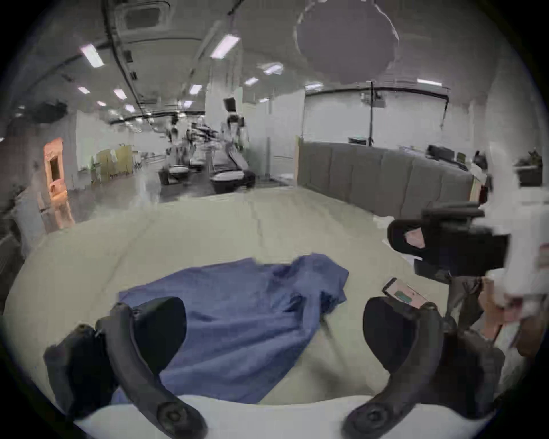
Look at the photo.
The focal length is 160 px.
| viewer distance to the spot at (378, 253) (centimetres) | 48.3 |
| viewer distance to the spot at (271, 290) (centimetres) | 32.4 |
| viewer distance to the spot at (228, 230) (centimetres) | 59.2 |
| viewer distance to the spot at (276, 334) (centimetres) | 22.8 |
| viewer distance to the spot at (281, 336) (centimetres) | 22.3 |
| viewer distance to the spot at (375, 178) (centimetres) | 72.6 |
